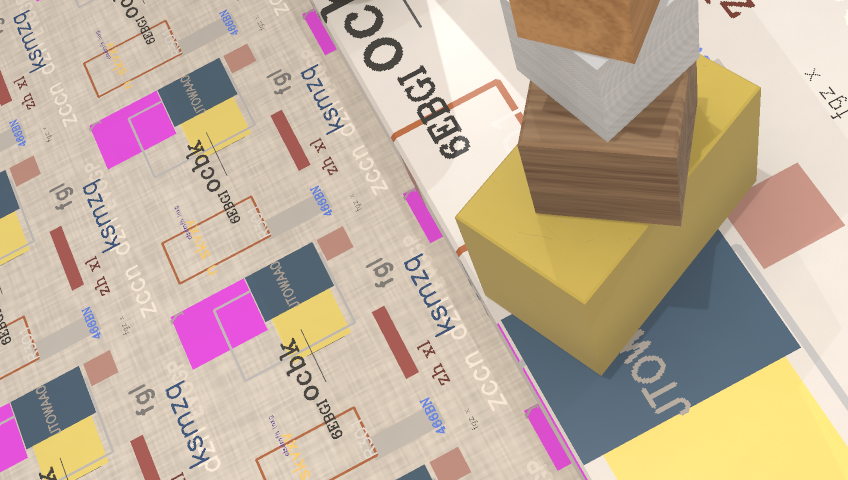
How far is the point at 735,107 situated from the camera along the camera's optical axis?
0.477 meters

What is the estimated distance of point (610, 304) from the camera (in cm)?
47.9

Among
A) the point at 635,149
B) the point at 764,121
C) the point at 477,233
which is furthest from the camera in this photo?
the point at 764,121

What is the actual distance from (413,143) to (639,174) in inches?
6.73

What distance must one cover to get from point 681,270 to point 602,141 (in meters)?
0.122

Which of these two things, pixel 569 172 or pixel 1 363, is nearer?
pixel 569 172

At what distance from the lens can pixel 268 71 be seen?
1.395 metres

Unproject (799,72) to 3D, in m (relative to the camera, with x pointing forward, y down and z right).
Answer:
(0.562, -0.071, 0.159)

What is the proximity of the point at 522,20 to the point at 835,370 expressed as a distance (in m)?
0.207

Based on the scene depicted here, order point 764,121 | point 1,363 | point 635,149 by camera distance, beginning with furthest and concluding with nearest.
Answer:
point 1,363
point 764,121
point 635,149

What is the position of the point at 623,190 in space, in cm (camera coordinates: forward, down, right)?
(44.4, -1.7, 6.7)

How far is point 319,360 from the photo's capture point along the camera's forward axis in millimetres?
1238

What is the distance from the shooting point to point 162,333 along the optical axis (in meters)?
1.283

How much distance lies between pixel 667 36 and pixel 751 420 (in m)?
0.170

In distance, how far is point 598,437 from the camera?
0.510 metres

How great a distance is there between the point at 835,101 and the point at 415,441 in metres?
0.699

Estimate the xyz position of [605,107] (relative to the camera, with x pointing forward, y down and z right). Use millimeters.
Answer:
(405, -40, 55)

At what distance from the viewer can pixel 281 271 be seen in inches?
50.68

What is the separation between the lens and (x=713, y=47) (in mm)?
575

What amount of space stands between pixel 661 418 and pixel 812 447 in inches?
2.21

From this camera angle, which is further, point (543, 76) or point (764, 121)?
point (764, 121)

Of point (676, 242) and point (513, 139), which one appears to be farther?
point (513, 139)

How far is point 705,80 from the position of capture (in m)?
0.485
